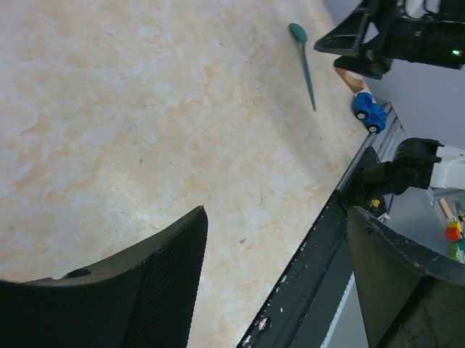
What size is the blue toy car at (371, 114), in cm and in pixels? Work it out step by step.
Real size ≈ 10.0 cm
Opposite edges: (355, 96), (384, 128)
Size in pixels = sqrt((384 - 355)^2 + (128 - 96)^2) = 43 px
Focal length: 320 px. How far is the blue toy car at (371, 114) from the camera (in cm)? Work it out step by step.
Distance from the camera = focal length * real size / size in pixels = 320 * 10.0 / 43 = 74.4 cm
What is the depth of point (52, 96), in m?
0.286
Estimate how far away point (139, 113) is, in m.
0.342
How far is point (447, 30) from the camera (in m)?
0.394
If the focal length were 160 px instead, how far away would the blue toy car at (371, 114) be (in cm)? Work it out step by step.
Distance from the camera = focal length * real size / size in pixels = 160 * 10.0 / 43 = 37.2 cm
